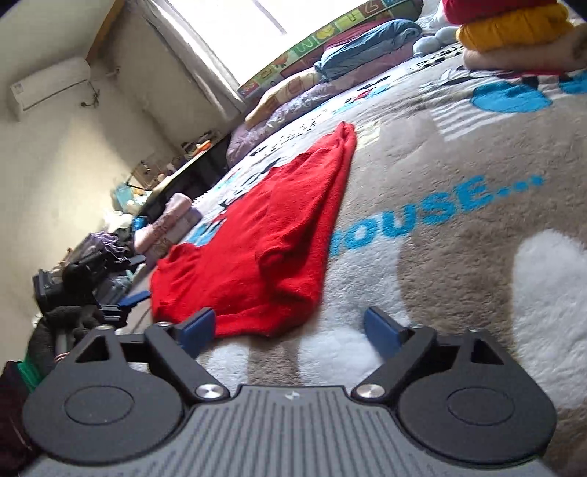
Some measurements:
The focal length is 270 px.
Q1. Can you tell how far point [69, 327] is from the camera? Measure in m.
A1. 0.245

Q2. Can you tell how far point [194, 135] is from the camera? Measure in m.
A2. 2.157

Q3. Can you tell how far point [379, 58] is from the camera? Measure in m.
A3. 0.990

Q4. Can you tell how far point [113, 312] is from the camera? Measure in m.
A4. 0.353

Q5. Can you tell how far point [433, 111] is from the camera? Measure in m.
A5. 0.283

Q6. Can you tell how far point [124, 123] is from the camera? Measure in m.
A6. 1.955

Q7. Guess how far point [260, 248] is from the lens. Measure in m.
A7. 0.224

